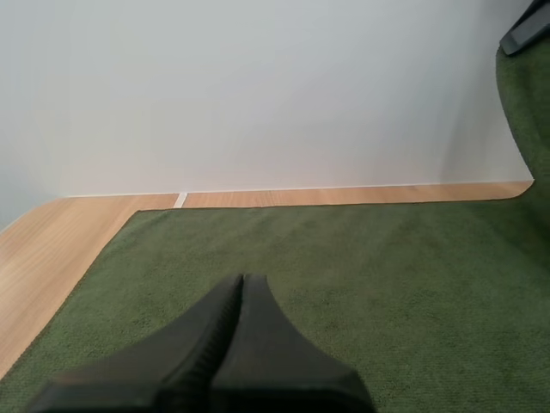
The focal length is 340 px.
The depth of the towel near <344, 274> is 12.9 in.
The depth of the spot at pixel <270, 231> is 15.7 in.
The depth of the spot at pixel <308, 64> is 16.1 in.
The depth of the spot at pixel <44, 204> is 19.1 in.
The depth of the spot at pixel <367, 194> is 18.6 in.
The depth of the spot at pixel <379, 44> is 15.6 in.
